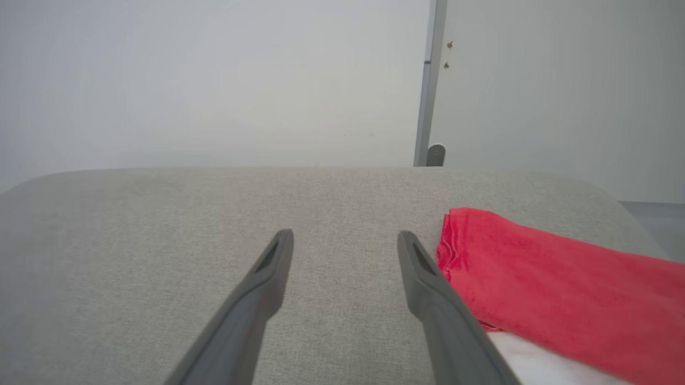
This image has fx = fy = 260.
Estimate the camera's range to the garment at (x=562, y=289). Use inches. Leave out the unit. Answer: 7.8
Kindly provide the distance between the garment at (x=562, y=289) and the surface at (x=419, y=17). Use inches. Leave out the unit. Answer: 17.9
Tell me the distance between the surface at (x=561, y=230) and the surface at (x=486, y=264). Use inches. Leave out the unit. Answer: 5.9
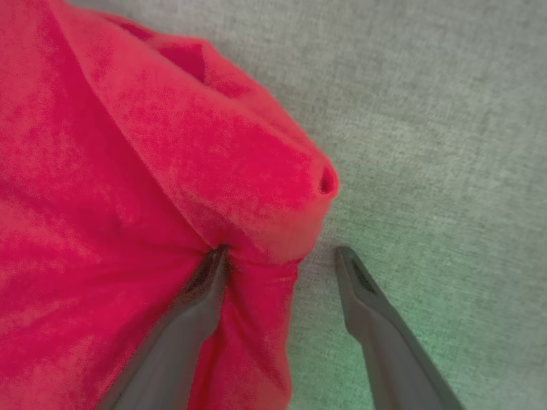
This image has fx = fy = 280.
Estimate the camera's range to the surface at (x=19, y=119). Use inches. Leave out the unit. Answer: 3.6
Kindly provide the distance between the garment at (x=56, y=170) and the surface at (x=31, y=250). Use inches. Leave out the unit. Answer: 1.2
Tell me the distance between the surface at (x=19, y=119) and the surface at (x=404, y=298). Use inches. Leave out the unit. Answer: 5.6
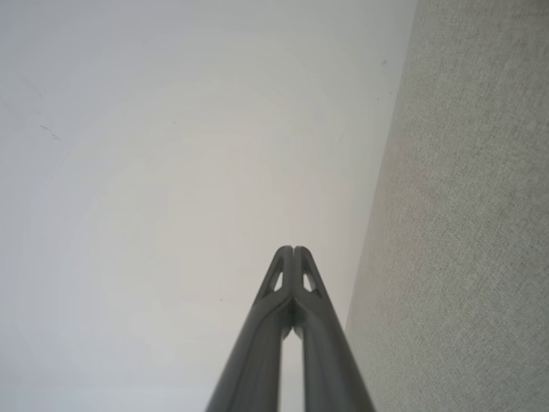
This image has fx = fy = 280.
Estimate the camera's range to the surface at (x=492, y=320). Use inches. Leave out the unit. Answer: 6.2
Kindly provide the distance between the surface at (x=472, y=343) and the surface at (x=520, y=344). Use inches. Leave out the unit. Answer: 1.6
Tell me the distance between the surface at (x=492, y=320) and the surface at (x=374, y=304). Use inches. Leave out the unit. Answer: 8.7
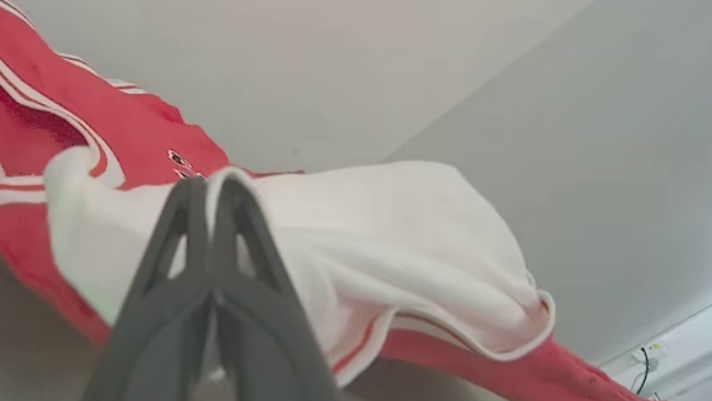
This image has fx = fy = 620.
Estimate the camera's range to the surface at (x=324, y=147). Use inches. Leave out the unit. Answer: 28.4
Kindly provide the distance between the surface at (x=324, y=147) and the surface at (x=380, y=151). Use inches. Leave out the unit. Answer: 2.7
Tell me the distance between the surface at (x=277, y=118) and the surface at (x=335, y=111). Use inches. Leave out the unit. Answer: 2.6
